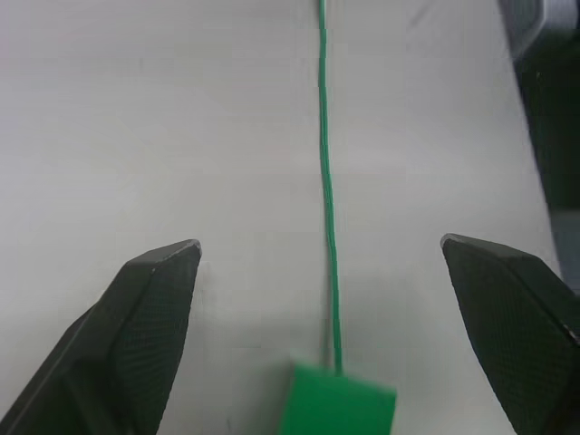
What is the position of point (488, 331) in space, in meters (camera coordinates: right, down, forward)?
(0.044, 0.025, 0.078)

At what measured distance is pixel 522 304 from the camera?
0.066m

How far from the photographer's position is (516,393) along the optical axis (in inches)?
2.71

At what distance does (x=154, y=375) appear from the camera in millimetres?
69

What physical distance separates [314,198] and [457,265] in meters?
0.066

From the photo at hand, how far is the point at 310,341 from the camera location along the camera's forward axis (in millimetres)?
126

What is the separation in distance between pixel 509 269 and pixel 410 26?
0.512 feet

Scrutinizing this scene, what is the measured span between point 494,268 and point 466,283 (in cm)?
1.4

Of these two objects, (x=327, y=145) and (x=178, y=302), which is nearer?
(x=178, y=302)

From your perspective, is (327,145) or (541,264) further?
(327,145)

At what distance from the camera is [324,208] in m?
0.144

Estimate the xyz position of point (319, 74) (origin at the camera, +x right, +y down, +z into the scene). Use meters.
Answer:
(0.013, -0.067, 0.166)

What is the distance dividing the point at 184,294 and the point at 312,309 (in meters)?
0.056

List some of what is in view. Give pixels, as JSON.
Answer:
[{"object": "dark green block", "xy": [337, 400]}]

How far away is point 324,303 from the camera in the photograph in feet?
0.430

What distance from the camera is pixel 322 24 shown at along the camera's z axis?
17.5cm

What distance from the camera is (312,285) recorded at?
5.26 inches

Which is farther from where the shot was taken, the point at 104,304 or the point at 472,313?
the point at 472,313
